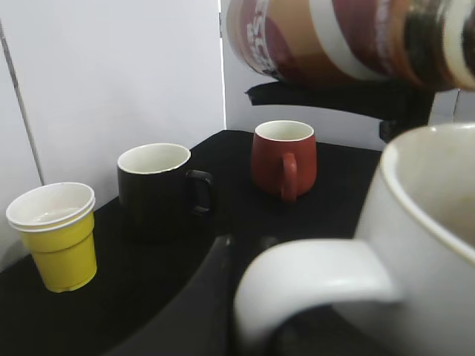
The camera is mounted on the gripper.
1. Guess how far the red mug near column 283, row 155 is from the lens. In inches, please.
approx. 17.8 in
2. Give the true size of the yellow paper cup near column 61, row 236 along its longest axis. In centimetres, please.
approx. 10.1 cm
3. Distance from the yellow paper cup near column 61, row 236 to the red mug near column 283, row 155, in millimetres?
approx. 260 mm
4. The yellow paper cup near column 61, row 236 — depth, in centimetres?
approx. 31.5 cm
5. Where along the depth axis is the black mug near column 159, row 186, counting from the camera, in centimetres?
approx. 38.3 cm
